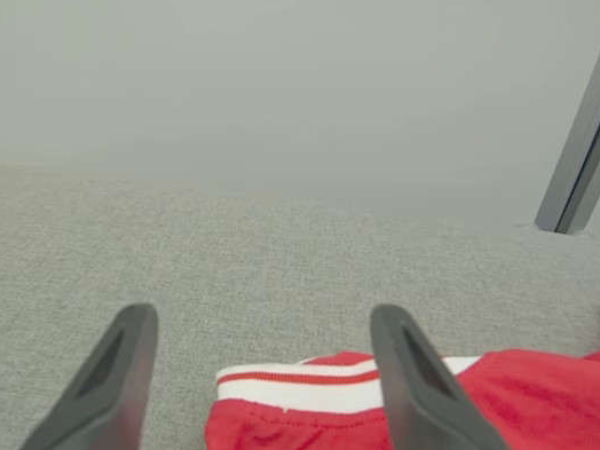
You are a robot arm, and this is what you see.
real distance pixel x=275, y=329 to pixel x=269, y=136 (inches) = 18.2
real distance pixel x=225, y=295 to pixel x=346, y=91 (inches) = 17.1
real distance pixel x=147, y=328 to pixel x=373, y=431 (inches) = 4.2
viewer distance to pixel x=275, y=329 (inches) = 10.3
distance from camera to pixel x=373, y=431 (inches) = 6.9
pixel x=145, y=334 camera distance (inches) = 3.7
